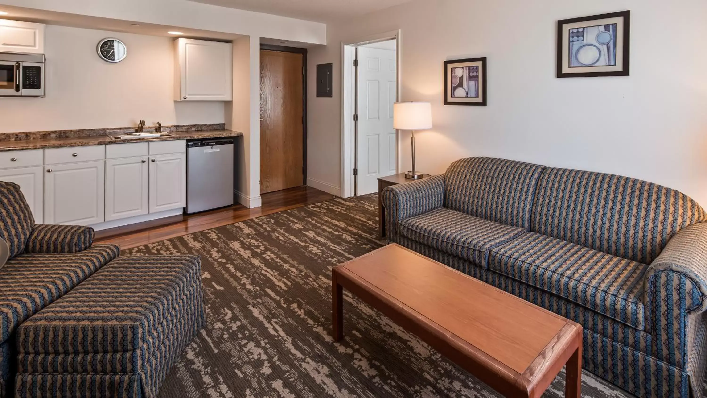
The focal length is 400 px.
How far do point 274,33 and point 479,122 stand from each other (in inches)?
110

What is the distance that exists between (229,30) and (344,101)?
156 cm

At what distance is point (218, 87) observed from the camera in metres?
4.91

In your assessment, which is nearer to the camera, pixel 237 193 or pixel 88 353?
pixel 88 353

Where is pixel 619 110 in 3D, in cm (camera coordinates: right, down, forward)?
(178, -59, 268)

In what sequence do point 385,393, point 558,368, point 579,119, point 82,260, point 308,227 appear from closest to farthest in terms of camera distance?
point 558,368, point 385,393, point 82,260, point 579,119, point 308,227

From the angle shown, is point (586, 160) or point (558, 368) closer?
point (558, 368)

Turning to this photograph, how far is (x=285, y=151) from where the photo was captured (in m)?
5.86

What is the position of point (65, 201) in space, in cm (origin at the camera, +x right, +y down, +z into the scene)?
(-274, 2, 380)

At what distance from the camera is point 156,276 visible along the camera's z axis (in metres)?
2.00

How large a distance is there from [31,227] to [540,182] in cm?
331

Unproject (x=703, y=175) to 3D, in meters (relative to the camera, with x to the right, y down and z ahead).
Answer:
(2.10, -0.14, 2.41)

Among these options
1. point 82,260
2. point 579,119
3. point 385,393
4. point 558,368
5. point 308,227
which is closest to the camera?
point 558,368

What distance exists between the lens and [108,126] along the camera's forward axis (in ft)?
14.7

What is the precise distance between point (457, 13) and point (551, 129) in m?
1.39

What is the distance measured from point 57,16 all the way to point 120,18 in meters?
0.51

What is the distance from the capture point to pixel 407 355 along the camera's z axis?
2.08 meters

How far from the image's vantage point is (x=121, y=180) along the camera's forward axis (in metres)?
4.12

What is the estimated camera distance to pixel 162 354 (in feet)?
5.95

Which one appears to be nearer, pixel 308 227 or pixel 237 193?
pixel 308 227

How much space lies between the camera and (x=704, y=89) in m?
2.35

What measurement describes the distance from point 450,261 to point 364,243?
1084 mm

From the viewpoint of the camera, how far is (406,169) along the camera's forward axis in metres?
4.37
